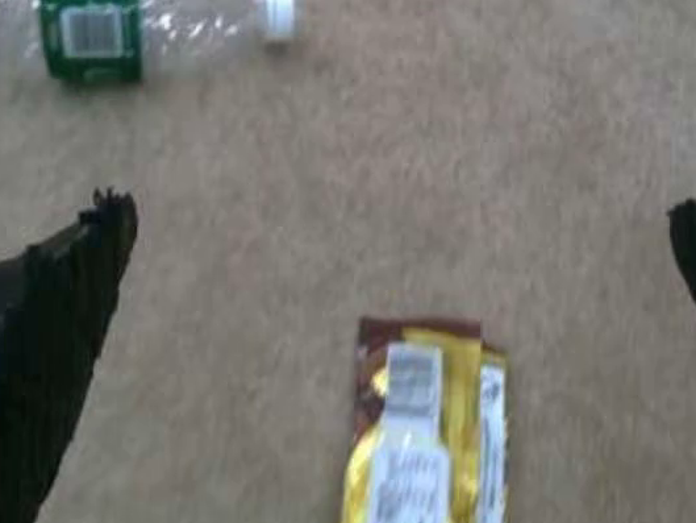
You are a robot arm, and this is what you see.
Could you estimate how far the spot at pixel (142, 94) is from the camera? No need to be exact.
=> Approximately 40 cm.
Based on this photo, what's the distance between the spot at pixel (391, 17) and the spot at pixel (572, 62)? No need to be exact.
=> Approximately 13 cm.
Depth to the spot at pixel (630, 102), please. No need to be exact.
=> Approximately 42 cm.
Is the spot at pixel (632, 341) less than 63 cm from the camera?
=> Yes.
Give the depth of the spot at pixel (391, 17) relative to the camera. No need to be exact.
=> Approximately 45 cm.
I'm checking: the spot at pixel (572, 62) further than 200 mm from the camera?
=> Yes.
